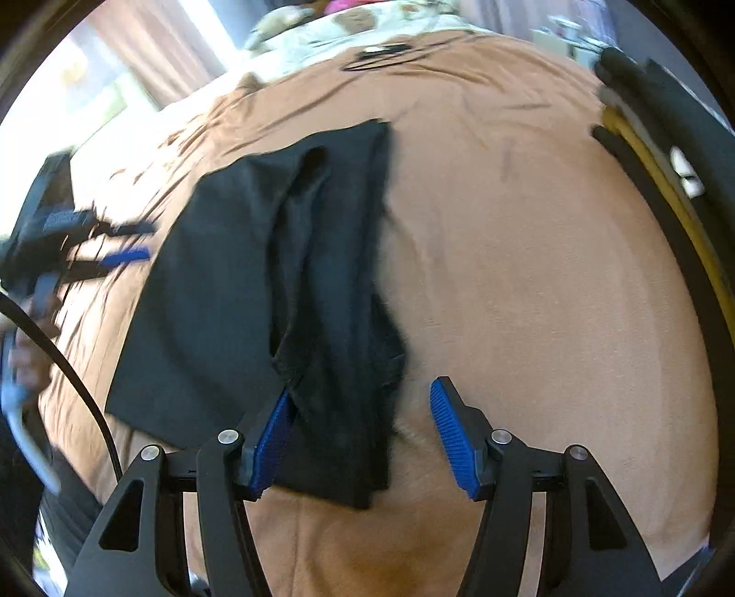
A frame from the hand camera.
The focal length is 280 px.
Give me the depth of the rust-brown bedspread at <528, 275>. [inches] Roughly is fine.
about 5 in
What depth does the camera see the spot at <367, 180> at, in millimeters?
about 196 mm
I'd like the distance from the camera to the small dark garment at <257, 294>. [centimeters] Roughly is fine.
about 17 cm
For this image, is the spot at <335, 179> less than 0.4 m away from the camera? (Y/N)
Y
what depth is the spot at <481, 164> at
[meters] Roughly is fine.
about 0.19 m
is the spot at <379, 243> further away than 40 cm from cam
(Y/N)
N
